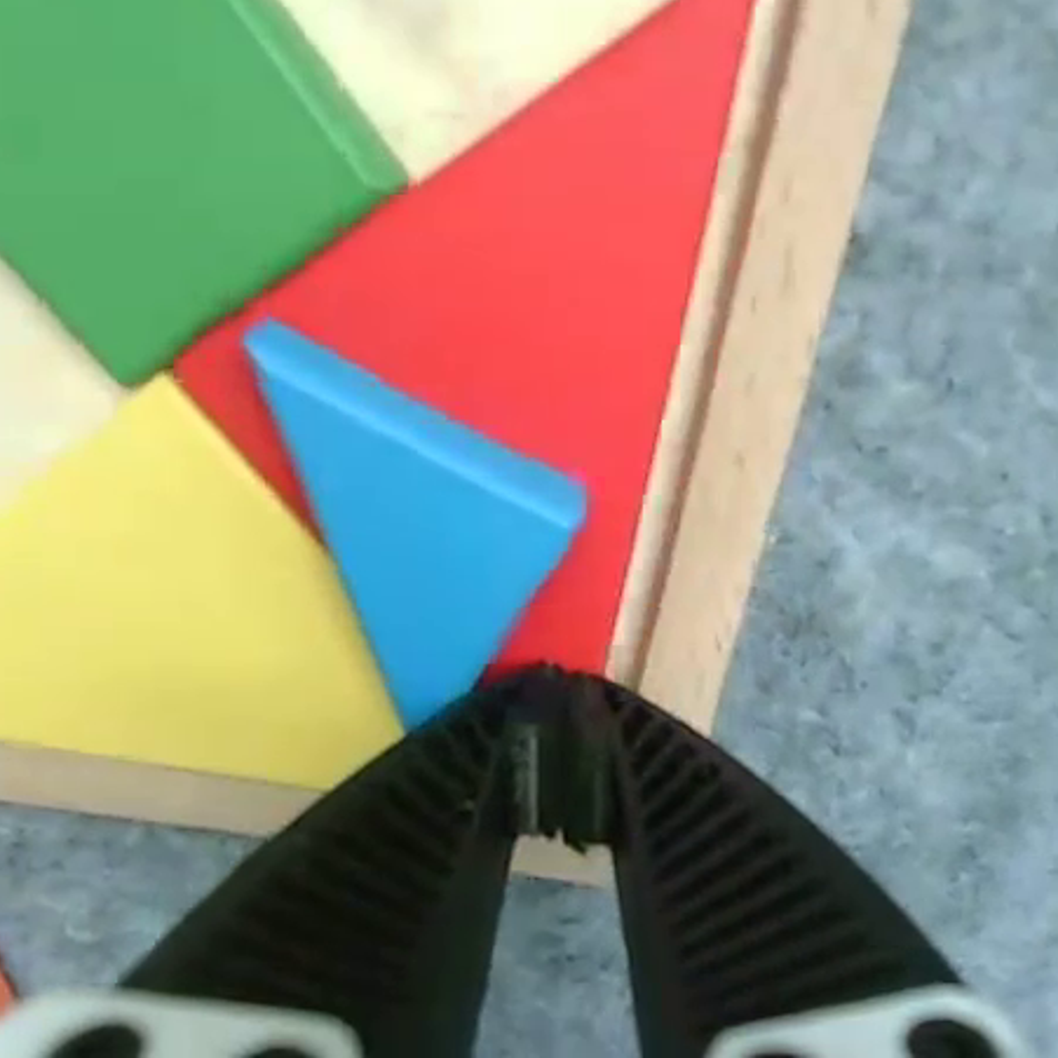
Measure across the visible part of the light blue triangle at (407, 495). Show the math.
Real size ≈ 2.0 cm
Endpoints: (319, 532), (514, 451)
Apparent size = √((514 − 319)² + (532 − 451)²) = 211 px
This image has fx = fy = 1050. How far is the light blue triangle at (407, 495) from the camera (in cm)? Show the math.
Distance from the camera = focal length × real size / apparent size = 1050 × 2.0 / 211 = 10.0 cm
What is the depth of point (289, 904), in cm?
8.6
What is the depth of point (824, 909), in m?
0.087
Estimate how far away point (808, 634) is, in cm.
12.6
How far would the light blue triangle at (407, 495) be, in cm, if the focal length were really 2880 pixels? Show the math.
Distance from the camera = focal length × real size / apparent size = 2880 × 2.0 / 211 = 27.3 cm
